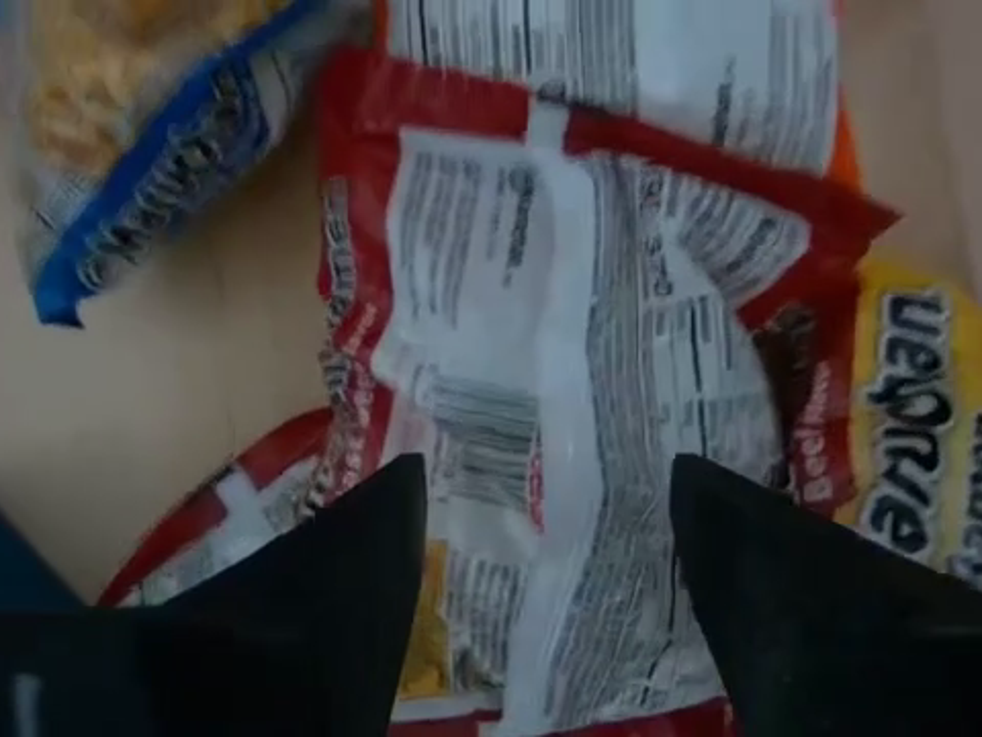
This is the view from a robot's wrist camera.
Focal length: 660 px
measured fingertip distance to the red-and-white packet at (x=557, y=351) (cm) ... 3
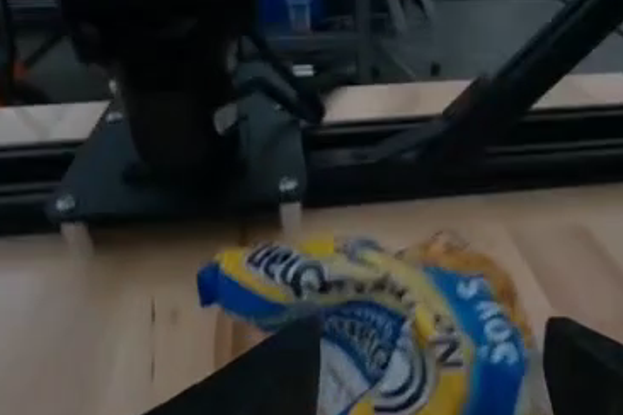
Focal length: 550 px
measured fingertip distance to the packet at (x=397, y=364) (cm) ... 3
